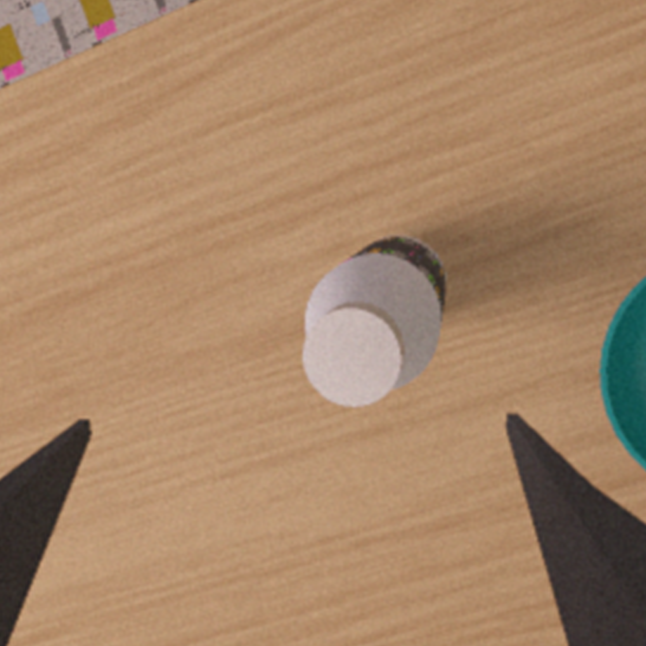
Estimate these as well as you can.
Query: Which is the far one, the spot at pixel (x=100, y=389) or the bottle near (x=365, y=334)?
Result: the spot at pixel (x=100, y=389)
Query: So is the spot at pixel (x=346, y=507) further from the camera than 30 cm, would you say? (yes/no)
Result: yes
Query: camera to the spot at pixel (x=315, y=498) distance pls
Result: approx. 40.5 cm
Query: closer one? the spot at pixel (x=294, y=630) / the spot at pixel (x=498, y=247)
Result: the spot at pixel (x=498, y=247)
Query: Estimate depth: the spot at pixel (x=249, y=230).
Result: approx. 38.2 cm
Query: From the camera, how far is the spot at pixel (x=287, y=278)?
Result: approx. 38.3 cm
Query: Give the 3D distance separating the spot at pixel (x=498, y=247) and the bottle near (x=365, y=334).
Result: approx. 16.7 cm
